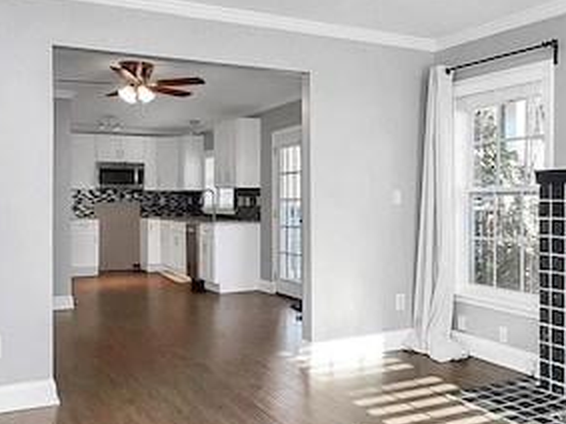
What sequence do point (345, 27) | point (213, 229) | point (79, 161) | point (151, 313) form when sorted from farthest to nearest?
point (79, 161)
point (213, 229)
point (151, 313)
point (345, 27)

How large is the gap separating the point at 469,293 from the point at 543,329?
965mm

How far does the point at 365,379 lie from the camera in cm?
452

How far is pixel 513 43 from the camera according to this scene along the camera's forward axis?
4615 millimetres

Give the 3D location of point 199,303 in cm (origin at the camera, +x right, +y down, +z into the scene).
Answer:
(-97, 108, 794)

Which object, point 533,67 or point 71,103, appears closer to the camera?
point 533,67

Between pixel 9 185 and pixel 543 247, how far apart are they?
330cm

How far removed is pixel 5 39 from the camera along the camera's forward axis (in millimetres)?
4005

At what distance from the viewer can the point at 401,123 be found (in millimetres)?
5338

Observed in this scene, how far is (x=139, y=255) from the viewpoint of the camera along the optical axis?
38.4 feet

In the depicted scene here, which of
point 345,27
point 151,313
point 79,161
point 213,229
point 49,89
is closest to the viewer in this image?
point 49,89

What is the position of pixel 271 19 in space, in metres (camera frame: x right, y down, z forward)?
(-0.07, -1.38, 4.74)

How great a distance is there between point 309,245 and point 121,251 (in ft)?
23.5

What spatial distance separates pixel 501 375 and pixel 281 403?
1.60 meters

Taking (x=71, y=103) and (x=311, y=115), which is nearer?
(x=311, y=115)

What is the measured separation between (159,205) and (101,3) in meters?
7.91

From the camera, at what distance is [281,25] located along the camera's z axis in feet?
15.7

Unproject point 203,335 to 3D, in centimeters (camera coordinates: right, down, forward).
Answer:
(-71, 111, 605)

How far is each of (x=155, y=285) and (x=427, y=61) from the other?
573 cm

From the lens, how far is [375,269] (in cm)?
528

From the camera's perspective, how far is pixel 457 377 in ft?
14.7

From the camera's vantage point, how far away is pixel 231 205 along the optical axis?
33.0 feet
